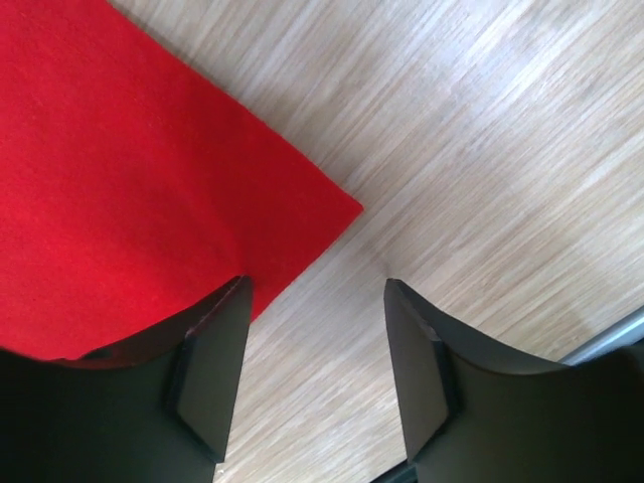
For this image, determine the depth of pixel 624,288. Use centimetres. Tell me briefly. Pixel 624,288 has a depth from the camera of 15.3 cm.
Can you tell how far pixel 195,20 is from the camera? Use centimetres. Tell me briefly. From the viewpoint of this photo, pixel 195,20 is 12.0 cm away.
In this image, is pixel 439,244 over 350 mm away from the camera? No
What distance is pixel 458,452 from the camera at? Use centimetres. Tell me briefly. The distance from the camera to pixel 458,452 is 7.2 cm.
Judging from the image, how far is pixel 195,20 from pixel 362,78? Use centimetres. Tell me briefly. As the crow flies, pixel 195,20 to pixel 362,78 is 5.5 cm.
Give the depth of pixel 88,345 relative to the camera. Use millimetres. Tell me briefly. In this image, the depth of pixel 88,345 is roughly 176 mm.
